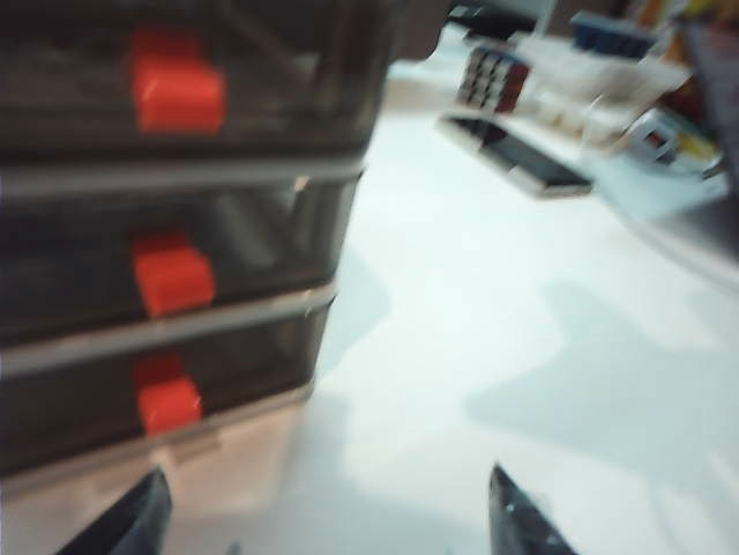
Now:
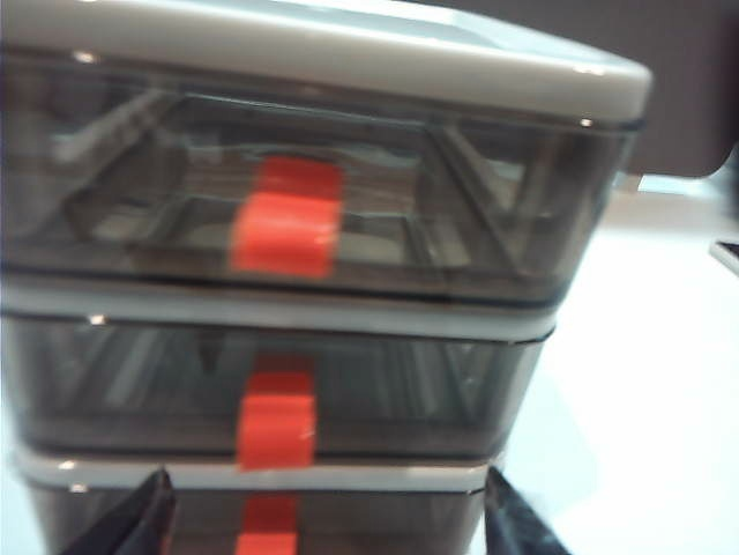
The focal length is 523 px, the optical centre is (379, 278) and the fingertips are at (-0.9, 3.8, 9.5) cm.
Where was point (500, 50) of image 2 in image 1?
out of view
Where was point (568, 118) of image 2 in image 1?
out of view
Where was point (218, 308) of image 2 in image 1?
[112, 176]
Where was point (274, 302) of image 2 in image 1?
[160, 165]
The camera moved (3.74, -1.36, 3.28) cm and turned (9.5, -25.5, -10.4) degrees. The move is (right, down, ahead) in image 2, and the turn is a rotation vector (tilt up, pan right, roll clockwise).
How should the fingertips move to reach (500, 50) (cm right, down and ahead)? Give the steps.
In image 1: out of view, so can't triangulate
Depth by eye ≈ 8.9 cm
Right of the camera = (x − centre x) × depth ÷ focal length = (500 − 379) × 8.9 ÷ 523 = 2.1 cm
Down from the camera = (y − centre y) × depth ÷ focal length = (50 − 278) × 8.9 ÷ 523 = -3.9 cm
From the fingertips = (right, down, depth) − fingertips = (2.1, -3.9, 8.9) − (-0.9, 3.8, 9.5) = (3.0, -7.7, -0.6) cm
Between the fingers? no
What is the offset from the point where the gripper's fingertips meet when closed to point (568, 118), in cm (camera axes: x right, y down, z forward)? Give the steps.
In image 1: out of view, so can't triangulate
Depth by eye ≈ 9.3 cm
Right of the camera = (x − centre x) × depth ÷ focal length = (568 − 379) × 9.3 ÷ 523 = 3.4 cm
Down from the camera = (y − centre y) × depth ÷ focal length = (118 − 278) × 9.3 ÷ 523 = -2.8 cm
From the fingertips = (right, down, depth) − fingertips = (3.4, -2.8, 9.3) − (-0.9, 3.8, 9.5) = (4.3, -6.6, -0.2) cm
Between the fingers? no
